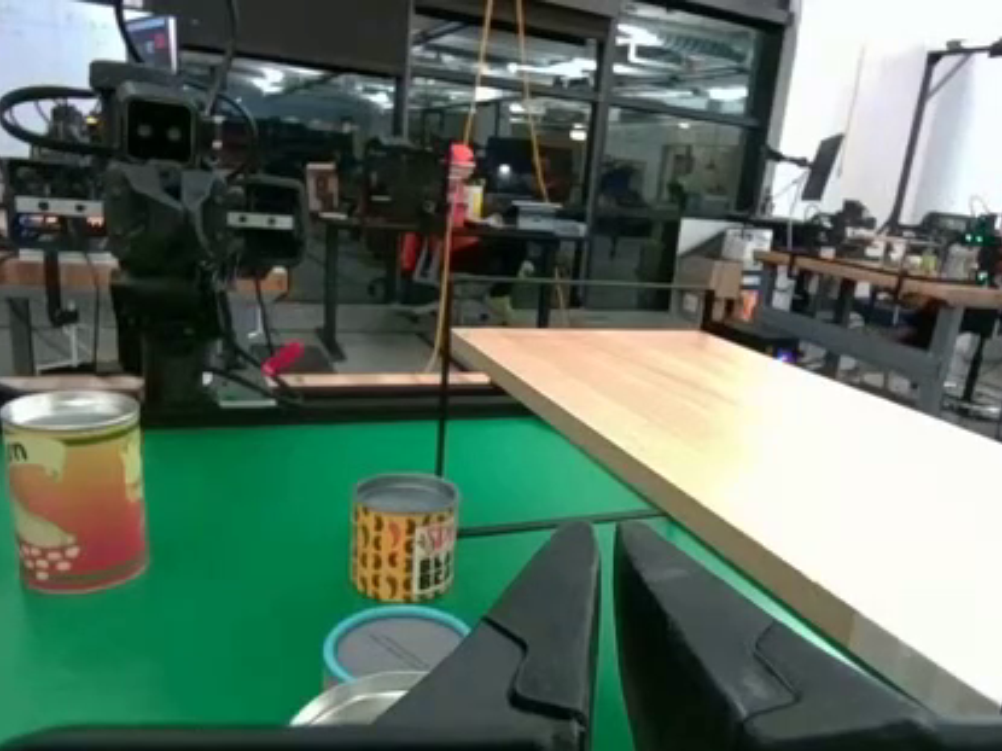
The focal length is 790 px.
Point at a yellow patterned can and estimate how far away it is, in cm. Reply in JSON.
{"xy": [402, 503], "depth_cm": 46.9}
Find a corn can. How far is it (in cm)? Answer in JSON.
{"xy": [71, 431], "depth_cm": 41.0}
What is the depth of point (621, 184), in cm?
490.0
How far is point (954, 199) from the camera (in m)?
4.41
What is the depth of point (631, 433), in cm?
34.5
